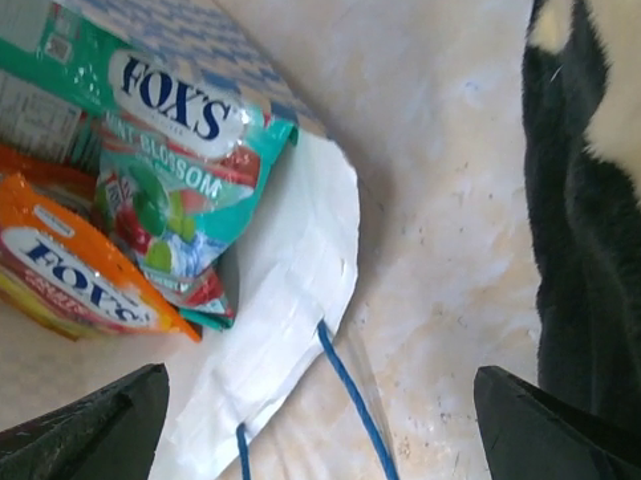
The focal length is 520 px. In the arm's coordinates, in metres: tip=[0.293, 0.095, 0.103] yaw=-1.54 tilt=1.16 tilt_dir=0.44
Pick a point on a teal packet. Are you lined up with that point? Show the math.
Teal packet: at (175, 182)
Spot straight below the gripper: (469, 375)
Gap right in the picture ≈ -0.127 m
Gap up in the picture ≈ 0.096 m
Picture right, in the arm's axes = (cos(yaw), sin(yaw)) = (cos(-1.54), sin(-1.54)) = (0.031, -1.000)
Picture up, in the arm's axes = (-sin(yaw), cos(yaw)) = (1.000, 0.031)
Move = gap right × picture right + gap up × picture up = -0.127 × (0.031, -1.000) + 0.096 × (1.000, 0.031) = (0.092, 0.130) m
New position = tip + move = (0.293, 0.095) + (0.092, 0.130) = (0.385, 0.225) m
Length of the move = √(0.092² + 0.130²) = 0.159 m
Lined up (within 0.02 m)? 0.159 ≥ 0.02, so no
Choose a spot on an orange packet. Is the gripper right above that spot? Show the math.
Orange packet: at (49, 255)
Spot straight below the gripper: (469, 375)
Gap right in the picture ≈ -0.207 m
Gap up in the picture ≈ 0.064 m
Picture right, in the arm's axes = (cos(yaw), sin(yaw)) = (cos(-1.54), sin(-1.54)) = (0.031, -1.000)
Picture up, in the arm's axes = (-sin(yaw), cos(yaw)) = (1.000, 0.031)
Move = gap right × picture right + gap up × picture up = -0.207 × (0.031, -1.000) + 0.064 × (1.000, 0.031) = (0.058, 0.209) m
New position = tip + move = (0.293, 0.095) + (0.058, 0.209) = (0.351, 0.304) m
Length of the move = √(0.058² + 0.209²) = 0.217 m
Lined up (within 0.02 m)? 0.217 ≥ 0.02, so no
